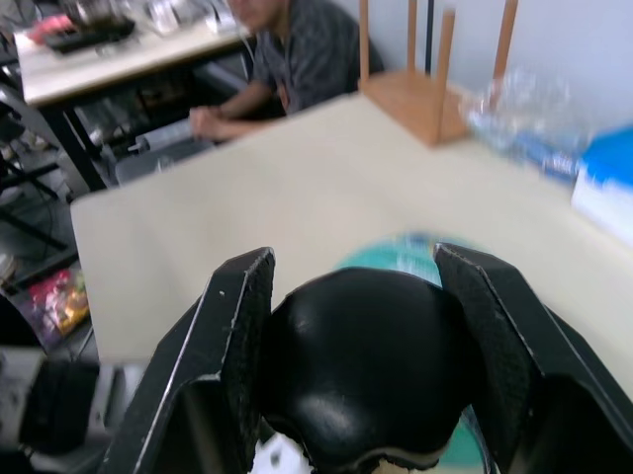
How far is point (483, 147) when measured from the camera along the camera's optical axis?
2.240 feet

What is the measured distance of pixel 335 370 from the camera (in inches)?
2.72

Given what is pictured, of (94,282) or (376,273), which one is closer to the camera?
(376,273)

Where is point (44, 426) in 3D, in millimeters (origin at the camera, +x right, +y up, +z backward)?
(-182, -127, -256)

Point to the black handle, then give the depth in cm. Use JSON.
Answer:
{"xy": [365, 364], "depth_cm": 6.9}

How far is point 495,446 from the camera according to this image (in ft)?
0.220

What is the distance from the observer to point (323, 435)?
0.065 meters

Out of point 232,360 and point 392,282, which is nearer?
point 232,360

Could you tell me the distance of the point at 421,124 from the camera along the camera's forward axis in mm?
720

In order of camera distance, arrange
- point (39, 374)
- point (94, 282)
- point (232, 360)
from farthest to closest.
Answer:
1. point (94, 282)
2. point (39, 374)
3. point (232, 360)

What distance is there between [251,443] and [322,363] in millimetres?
19

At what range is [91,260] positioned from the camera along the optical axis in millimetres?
580

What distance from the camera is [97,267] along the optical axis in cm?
56.7

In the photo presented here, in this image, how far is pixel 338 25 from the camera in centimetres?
102.8

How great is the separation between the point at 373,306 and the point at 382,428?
22 millimetres

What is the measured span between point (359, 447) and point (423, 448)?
1.2 cm

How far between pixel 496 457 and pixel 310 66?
3.551ft

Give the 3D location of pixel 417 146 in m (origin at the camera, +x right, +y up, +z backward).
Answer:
(0.182, 0.161, -0.707)
